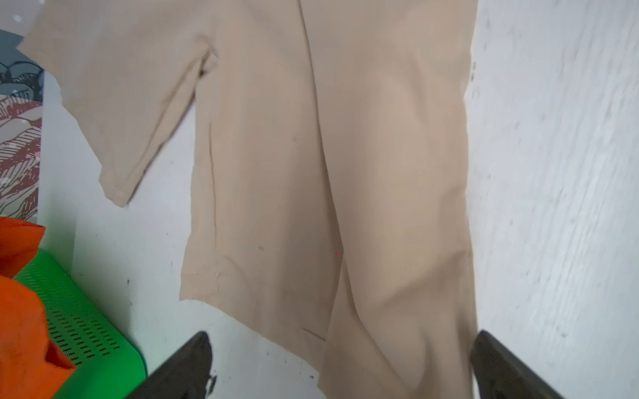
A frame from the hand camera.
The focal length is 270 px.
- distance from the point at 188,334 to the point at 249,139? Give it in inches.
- Roughly 8.0 in in a straight line.
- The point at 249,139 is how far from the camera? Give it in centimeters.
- The point at 249,139 sits about 23.9 cm away.
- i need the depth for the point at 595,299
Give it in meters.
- The camera is 0.131 m from the point at 595,299.
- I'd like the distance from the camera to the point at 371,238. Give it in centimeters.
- That's 15.9 cm.
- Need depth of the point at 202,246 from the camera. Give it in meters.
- 0.275 m or so.
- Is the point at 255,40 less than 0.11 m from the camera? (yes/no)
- no
